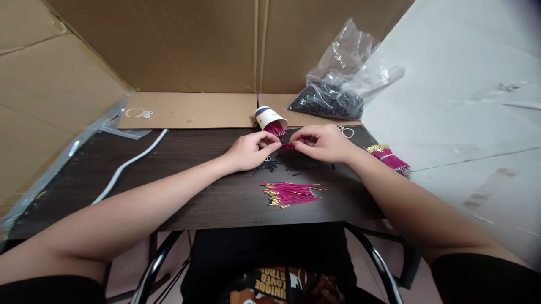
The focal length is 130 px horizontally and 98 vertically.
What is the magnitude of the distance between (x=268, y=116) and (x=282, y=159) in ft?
0.481

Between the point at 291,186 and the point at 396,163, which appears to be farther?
the point at 396,163

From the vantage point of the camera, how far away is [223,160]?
10.12 inches

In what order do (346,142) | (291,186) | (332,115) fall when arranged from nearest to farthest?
(346,142), (291,186), (332,115)

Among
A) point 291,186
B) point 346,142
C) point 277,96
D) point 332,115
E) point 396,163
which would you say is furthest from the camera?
point 277,96

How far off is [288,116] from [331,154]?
235mm

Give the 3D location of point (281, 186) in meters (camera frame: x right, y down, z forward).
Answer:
(0.034, 0.094, 0.289)

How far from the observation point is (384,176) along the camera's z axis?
23.7cm

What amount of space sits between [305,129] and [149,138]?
0.385 meters

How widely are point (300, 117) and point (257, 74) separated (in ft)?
0.695

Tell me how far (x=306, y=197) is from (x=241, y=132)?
10.63 inches

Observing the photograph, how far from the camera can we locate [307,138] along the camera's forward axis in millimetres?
320

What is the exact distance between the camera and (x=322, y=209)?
274 mm

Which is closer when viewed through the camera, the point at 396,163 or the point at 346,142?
the point at 346,142

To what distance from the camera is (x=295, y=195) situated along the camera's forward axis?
0.909 feet

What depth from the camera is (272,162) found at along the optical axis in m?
0.327

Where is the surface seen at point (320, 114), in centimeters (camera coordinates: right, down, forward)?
(16.9, -15.4, 41.0)

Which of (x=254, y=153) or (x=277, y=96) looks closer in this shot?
(x=254, y=153)

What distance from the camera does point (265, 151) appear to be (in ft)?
0.918

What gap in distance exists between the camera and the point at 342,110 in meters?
0.371

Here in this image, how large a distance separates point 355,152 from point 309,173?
117 mm

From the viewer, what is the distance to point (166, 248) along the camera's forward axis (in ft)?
1.039

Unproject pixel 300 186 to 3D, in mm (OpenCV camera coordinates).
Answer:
(76, 96, 294)
